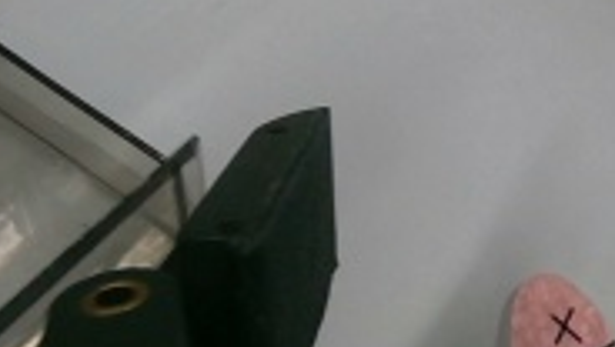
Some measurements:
Relative to the camera, the spot at (205,25) sits at a depth of 7.7 inches.
Out of the spot at (339,345) and the spot at (315,155), the one further from the camera is the spot at (339,345).
Of the spot at (613,158) and the spot at (108,315), the one with the larger depth is the spot at (613,158).
The z-distance from the camera to the spot at (523,141) is 6.9 inches.
The distance from the spot at (613,158) to the spot at (205,25) is 4.4 inches.
The distance from the camera to the spot at (299,88) is 7.3 inches.
